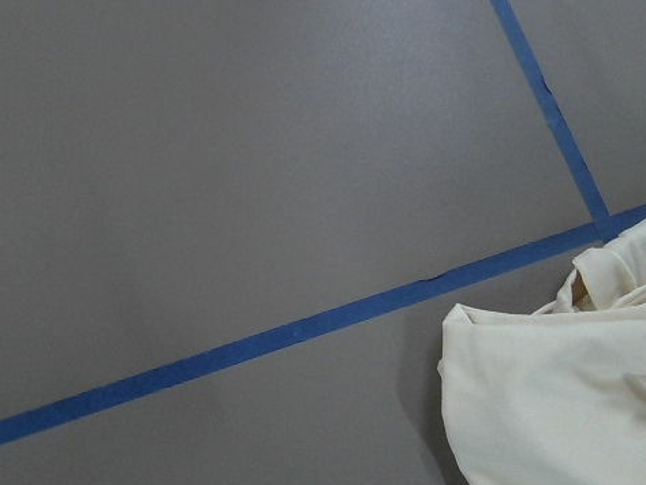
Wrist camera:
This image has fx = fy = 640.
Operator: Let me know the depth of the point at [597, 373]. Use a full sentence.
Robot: The range from the camera to the point at [597, 373] is 29.0 centimetres.
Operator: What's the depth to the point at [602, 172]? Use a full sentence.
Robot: The point at [602, 172] lies at roughly 33.1 centimetres from the camera.
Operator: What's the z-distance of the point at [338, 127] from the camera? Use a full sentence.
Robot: The point at [338, 127] sits 32.3 centimetres from the camera.
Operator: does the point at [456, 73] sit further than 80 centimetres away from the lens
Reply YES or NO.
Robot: NO
